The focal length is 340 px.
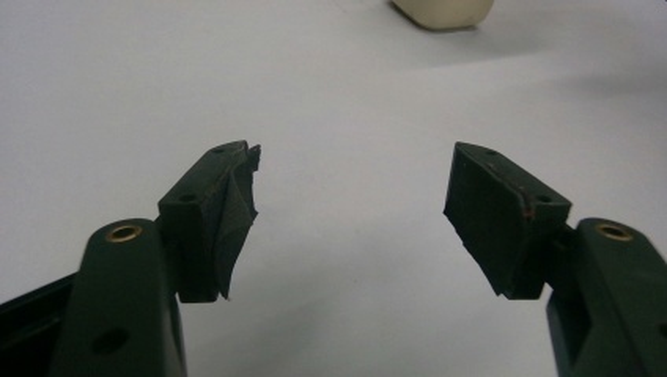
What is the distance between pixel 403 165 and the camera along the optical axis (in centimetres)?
19.1

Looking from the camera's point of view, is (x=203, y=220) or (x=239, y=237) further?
(x=239, y=237)

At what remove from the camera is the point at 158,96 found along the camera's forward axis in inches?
7.78

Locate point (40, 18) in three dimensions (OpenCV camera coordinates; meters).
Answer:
(-0.200, -0.116, 0.231)

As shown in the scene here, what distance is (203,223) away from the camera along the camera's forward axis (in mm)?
74

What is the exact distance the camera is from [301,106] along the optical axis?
0.21 metres

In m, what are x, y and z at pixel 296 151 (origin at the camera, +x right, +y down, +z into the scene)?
(-0.020, -0.020, 0.186)

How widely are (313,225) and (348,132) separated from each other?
0.229 feet

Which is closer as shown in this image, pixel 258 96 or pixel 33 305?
pixel 33 305

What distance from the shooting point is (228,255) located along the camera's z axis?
90 millimetres

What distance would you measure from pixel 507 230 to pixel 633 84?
334mm

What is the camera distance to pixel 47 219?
13.9 centimetres

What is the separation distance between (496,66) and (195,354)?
29.7 cm

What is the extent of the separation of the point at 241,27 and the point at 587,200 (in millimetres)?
264

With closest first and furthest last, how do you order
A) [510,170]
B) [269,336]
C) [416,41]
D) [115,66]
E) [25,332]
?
[25,332], [510,170], [269,336], [115,66], [416,41]

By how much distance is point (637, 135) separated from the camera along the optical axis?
24.8 centimetres

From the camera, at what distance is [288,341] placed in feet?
0.40

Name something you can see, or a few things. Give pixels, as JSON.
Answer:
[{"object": "cup", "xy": [445, 8]}]
